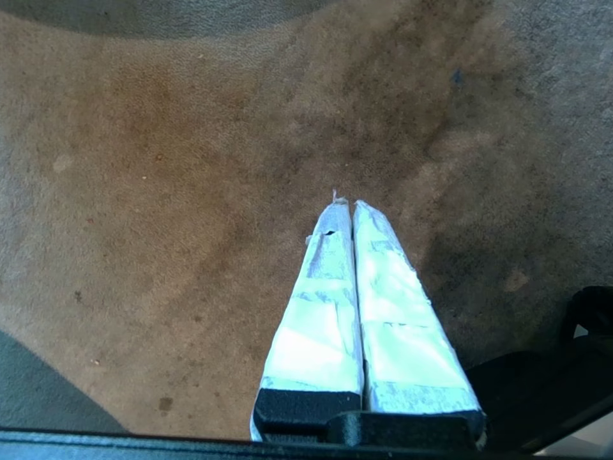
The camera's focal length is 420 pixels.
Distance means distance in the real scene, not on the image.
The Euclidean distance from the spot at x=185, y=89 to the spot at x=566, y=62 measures 43.0 cm.
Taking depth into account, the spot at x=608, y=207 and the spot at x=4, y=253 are 74.7 cm apart.
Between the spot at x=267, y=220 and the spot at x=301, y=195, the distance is 5.1 cm.
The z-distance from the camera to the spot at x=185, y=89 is 47.9 cm.
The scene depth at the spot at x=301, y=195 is 49.7 cm.
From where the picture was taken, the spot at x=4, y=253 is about 52.6 cm away.
